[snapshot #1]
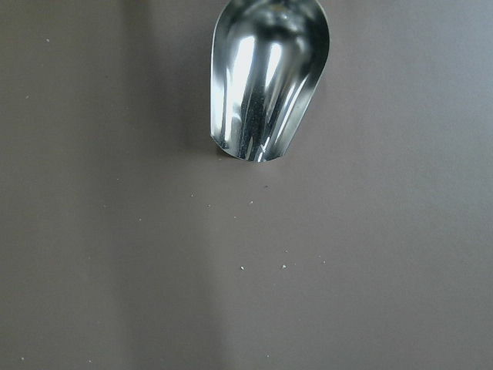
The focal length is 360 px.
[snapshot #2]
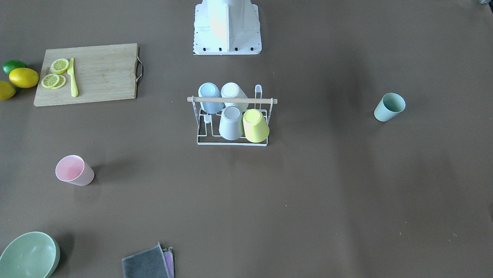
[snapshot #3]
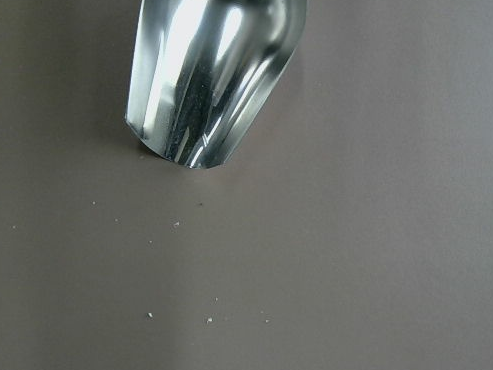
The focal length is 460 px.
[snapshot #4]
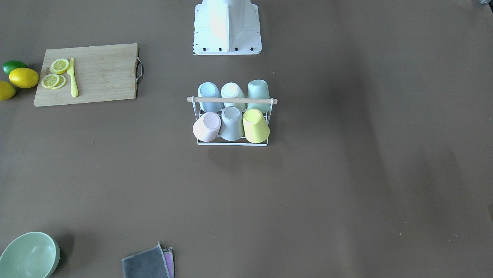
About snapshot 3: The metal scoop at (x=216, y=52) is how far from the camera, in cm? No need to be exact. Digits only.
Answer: 29
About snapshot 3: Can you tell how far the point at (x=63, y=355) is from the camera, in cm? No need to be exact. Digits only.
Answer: 31
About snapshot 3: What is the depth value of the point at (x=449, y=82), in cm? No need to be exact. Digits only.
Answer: 31
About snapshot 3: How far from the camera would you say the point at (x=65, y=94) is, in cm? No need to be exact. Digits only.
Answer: 32
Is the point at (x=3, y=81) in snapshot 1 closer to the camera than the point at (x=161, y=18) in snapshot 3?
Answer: no
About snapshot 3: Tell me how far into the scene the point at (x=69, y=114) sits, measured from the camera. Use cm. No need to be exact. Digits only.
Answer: 32
